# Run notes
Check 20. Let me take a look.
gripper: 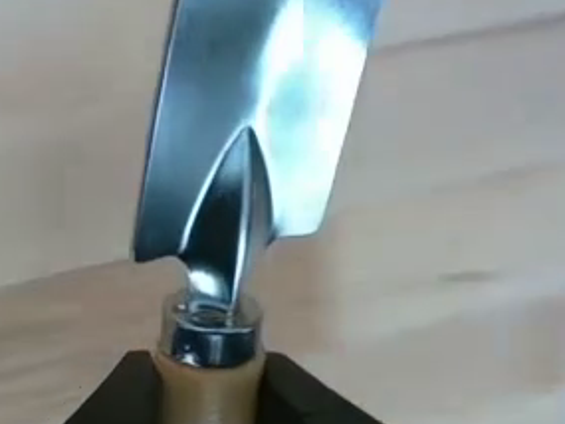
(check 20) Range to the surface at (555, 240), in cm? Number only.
24.5
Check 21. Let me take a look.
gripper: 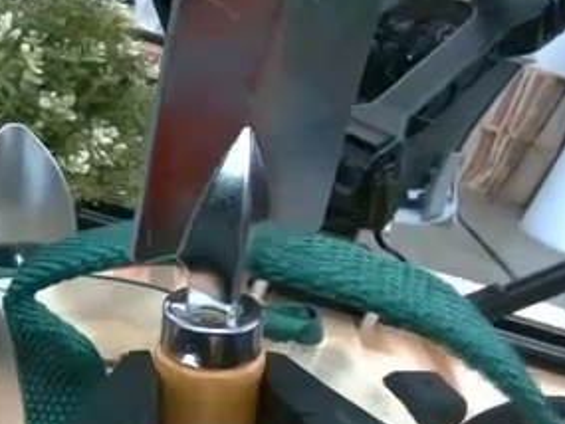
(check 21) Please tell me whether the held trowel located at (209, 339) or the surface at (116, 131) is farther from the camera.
surface at (116, 131)
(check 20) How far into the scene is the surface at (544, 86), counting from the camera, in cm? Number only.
22.2
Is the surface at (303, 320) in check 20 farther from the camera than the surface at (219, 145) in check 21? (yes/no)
Yes
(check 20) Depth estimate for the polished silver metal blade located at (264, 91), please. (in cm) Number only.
9.1
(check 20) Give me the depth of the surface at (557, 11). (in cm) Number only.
21.7
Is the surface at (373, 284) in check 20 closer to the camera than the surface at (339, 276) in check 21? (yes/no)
No
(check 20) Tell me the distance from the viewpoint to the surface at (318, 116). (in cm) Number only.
9.6
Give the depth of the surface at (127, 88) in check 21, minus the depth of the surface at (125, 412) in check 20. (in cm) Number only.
35.8
